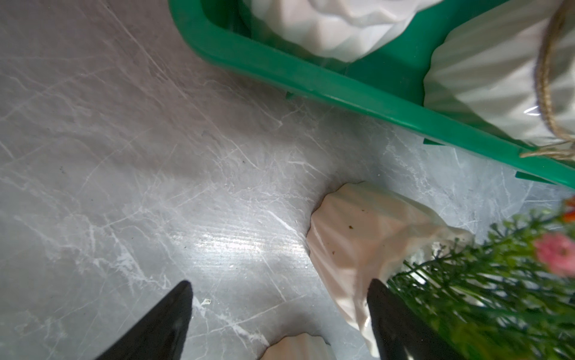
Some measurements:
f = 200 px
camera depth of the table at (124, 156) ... 14 cm
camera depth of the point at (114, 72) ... 13 cm
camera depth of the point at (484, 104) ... 13 cm
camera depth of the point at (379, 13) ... 7 cm
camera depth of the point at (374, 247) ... 11 cm
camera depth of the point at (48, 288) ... 14 cm
